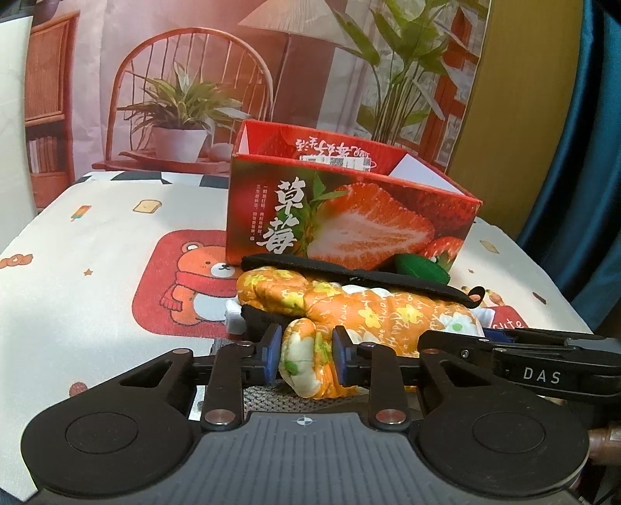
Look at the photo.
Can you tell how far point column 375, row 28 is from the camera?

0.486 m.

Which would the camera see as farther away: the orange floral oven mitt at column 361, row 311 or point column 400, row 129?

Point column 400, row 129.

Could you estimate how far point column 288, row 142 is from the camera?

0.447 m.

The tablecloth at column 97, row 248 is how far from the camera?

0.290 m.

